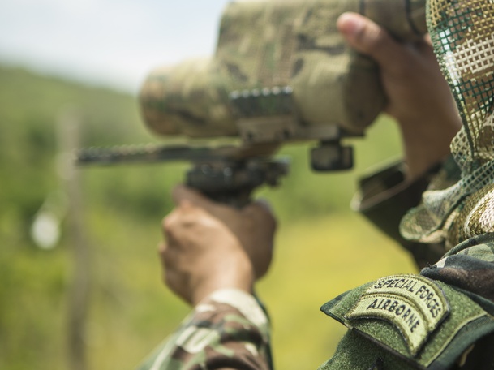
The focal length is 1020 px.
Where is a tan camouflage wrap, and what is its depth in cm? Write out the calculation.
Location: (288, 59)
Opposite edges: (144, 118), (424, 1)
Apparent span = sqrt((424 - 144)^2 + (118 - 1)^2) = 303 px
Actual span ≈ 32.2 cm
Distance from the camera = focal length * actual span / apparent span = 1020 * 32.2 / 303 = 108.4 cm
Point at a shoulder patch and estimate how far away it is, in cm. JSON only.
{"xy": [417, 318], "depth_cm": 70.7}
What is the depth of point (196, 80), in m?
1.134
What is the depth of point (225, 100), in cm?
111.4
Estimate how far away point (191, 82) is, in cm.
113.8
